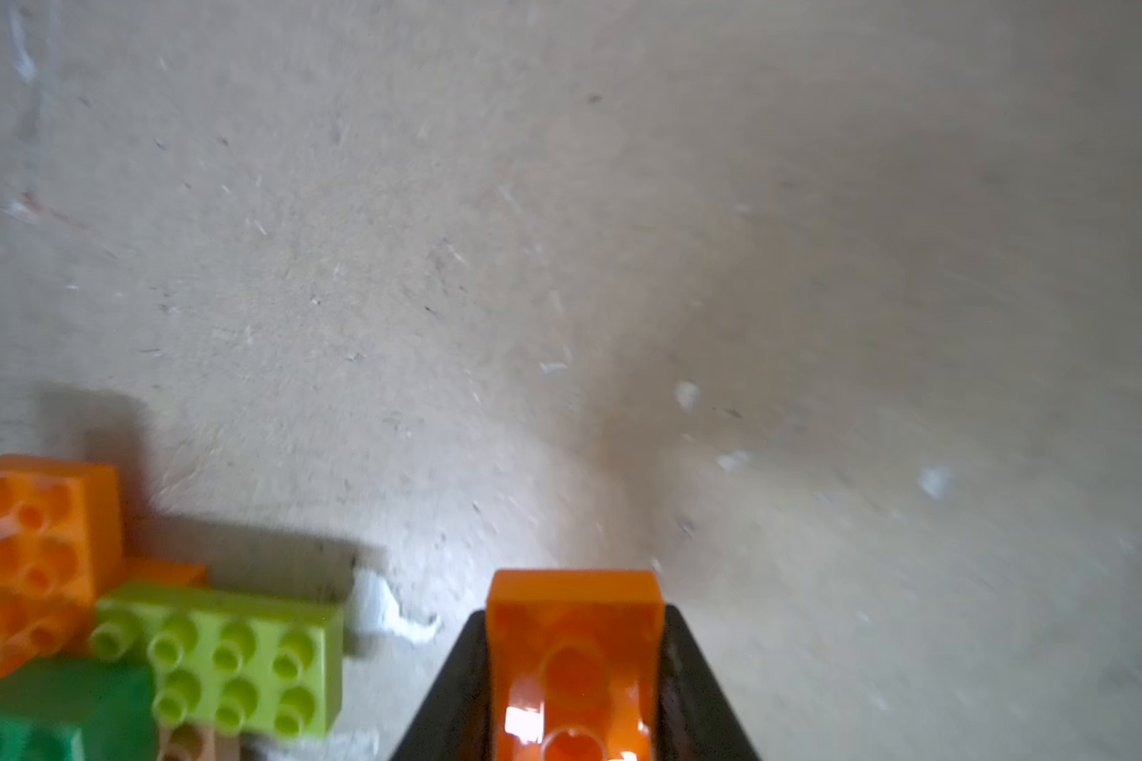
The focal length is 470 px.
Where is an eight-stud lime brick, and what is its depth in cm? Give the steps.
Position in the image: (244, 658)
Edge pixels: (88, 645), (341, 677)
Size in the image = √((341 - 88)² + (677 - 645)²) = 255 px
Physical size ≈ 6.5 cm
Depth = focal length · physical size / size in the image = 470 · 6.5 / 255 = 12.0 cm
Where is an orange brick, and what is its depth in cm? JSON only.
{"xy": [576, 627], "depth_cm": 8.2}
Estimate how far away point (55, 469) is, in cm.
12.3
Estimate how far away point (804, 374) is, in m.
0.127
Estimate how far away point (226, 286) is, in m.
0.130
